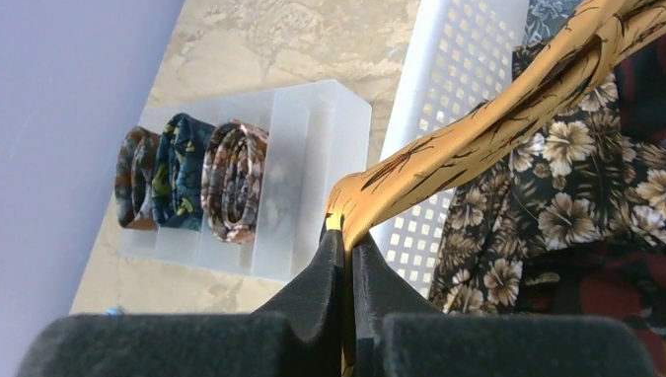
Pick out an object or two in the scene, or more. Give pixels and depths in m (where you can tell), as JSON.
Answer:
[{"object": "tray", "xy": [322, 147]}, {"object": "gold tie", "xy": [519, 98]}, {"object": "loose ties", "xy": [569, 177]}, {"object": "basket", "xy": [439, 98], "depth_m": 0.273}]

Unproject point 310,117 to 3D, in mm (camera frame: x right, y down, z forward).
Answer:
(-22, -71, 435)

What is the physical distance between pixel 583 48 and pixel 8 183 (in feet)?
2.161

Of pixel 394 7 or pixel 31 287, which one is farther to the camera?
pixel 31 287

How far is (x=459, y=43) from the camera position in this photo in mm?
273

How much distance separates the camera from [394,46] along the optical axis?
0.398 metres

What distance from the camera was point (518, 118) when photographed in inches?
5.05

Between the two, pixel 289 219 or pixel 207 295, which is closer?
pixel 289 219

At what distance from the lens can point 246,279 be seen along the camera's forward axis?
451 mm

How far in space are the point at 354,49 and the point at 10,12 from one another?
1.352 ft

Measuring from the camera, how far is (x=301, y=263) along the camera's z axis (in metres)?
0.405

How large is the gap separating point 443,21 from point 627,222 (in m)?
0.155

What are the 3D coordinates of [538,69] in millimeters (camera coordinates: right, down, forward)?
(63, -36, 128)

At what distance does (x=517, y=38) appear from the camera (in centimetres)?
29.9

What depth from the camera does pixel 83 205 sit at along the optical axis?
63.8 centimetres

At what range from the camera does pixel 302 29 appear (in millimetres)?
473

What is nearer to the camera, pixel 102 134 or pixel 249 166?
pixel 249 166

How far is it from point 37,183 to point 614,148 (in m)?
0.658
